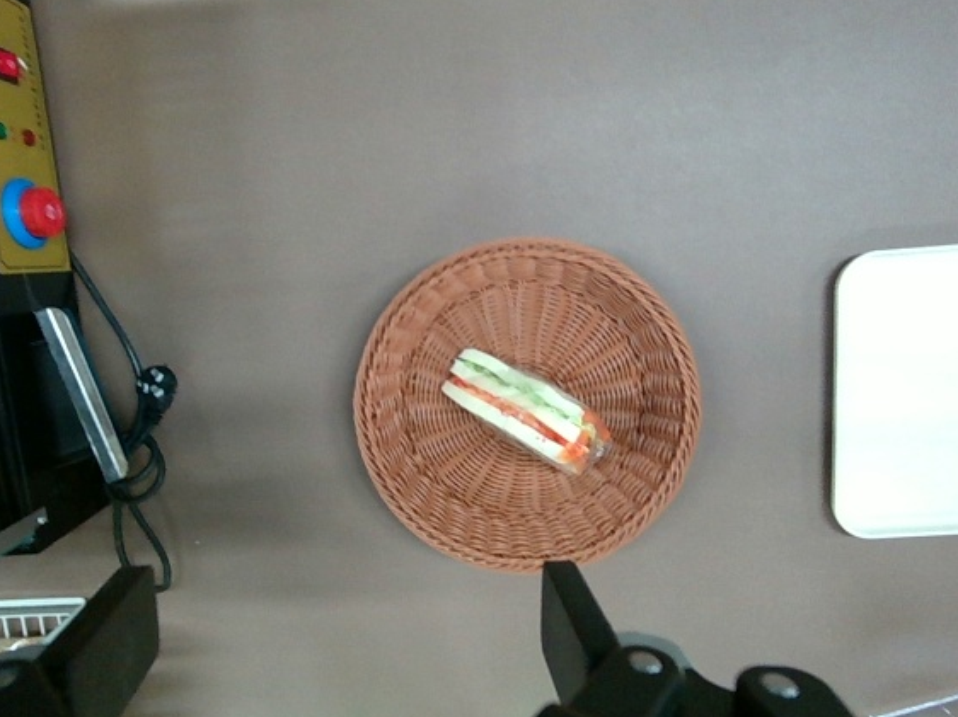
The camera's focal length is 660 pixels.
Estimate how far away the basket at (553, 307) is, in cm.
56.2
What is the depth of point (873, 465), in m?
0.606
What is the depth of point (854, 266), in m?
0.580
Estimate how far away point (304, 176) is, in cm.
59.9
